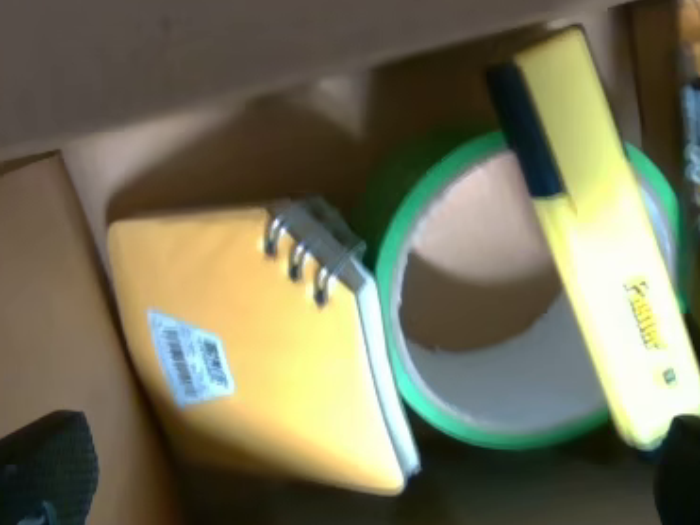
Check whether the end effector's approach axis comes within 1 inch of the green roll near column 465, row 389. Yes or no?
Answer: no
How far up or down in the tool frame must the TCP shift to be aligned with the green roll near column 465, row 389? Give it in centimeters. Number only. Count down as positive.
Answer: 4.7
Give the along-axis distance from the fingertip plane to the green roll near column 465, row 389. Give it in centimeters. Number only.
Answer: 6.9
